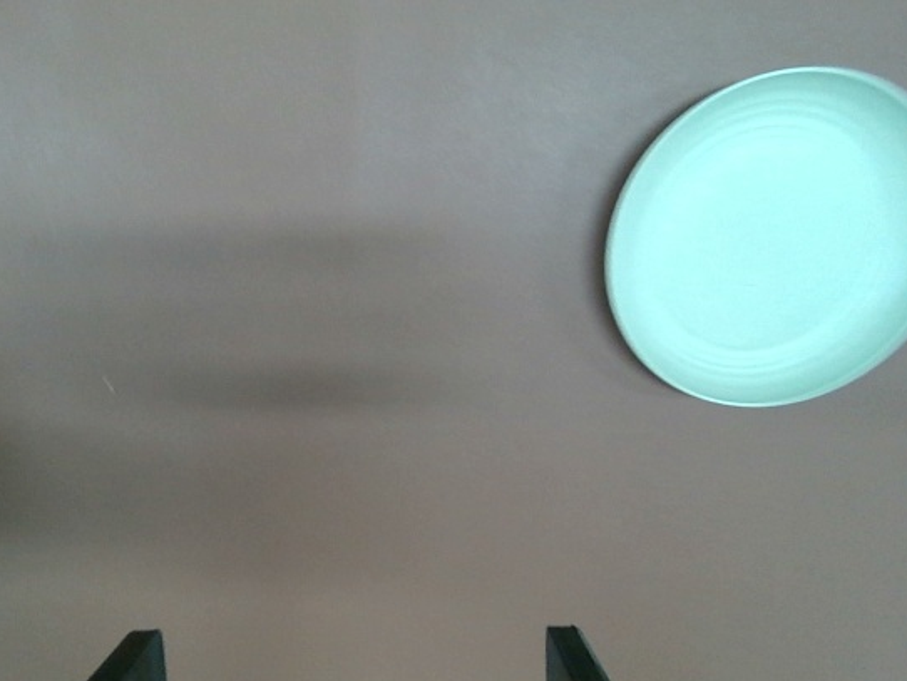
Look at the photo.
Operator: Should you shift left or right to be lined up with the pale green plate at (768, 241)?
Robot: right
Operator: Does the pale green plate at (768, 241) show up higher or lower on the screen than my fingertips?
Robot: higher
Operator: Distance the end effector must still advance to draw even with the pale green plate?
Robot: around 30.7 centimeters
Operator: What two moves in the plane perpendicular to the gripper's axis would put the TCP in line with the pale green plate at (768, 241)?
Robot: 27.6 centimeters right, 14.0 centimeters up
